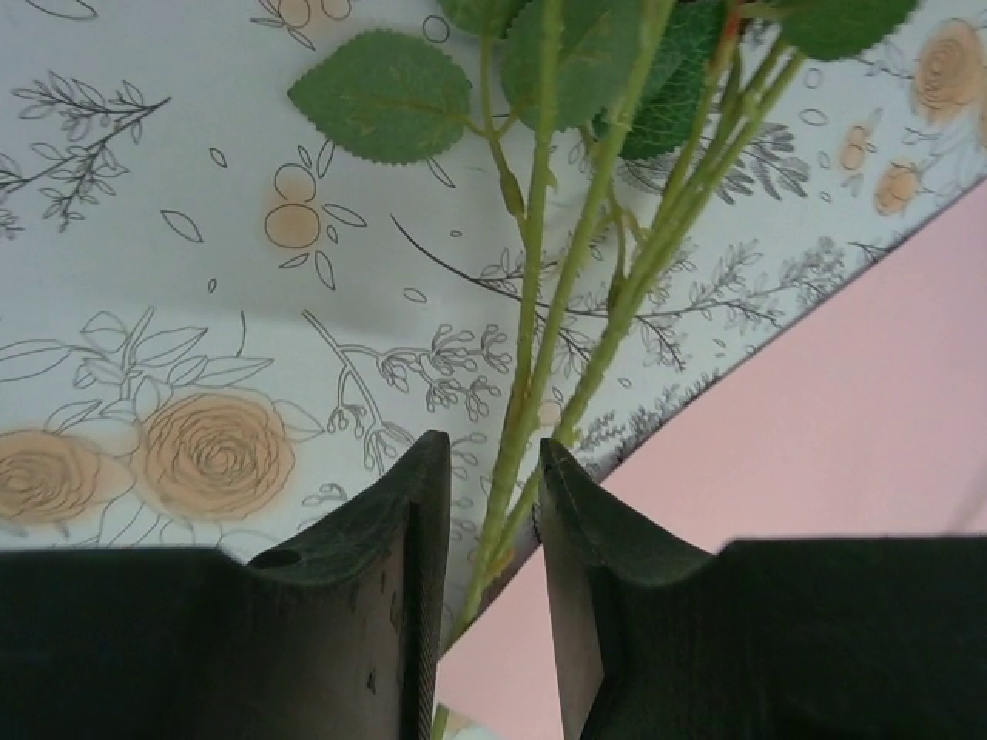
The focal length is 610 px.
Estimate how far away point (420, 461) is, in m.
0.12
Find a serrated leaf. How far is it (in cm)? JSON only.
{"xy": [389, 96], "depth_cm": 14.3}
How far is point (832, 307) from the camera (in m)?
0.22
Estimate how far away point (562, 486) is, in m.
0.11
